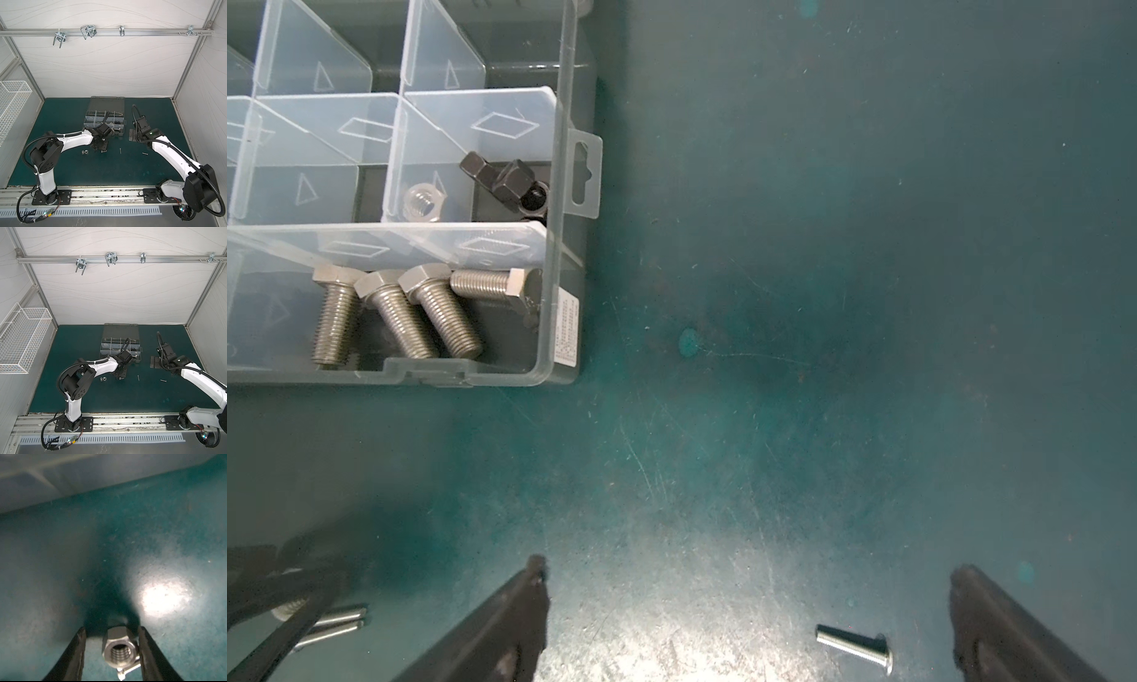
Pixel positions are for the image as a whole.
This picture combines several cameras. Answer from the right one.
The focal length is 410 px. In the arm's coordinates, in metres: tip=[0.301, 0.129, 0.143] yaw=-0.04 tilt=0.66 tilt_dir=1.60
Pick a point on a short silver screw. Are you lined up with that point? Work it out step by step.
Short silver screw: pixel (856, 647)
Spot straight below the gripper: (754, 503)
Offset right in the image ≈ 0.051 m
Offset up in the image ≈ -0.065 m
Image right, in the arm's axes = (cos(yaw), sin(yaw)) = (cos(-0.04), sin(-0.04)) = (0.999, -0.040)
Image up, in the arm's axes = (-sin(yaw), cos(yaw)) = (0.040, 0.999)
Move = offset right * image right + offset up * image up = 0.051 * (0.999, -0.040) + (-0.065) * (0.040, 0.999) = (0.048, -0.067) m
Goal = tip + move = (0.301, 0.129) + (0.048, -0.067) = (0.349, 0.062) m
Length of the move = sqrt(0.048^2 + (-0.067)^2) = 0.082 m
Lined up (within 0.02 m)? 0.082 >= 0.02, so no
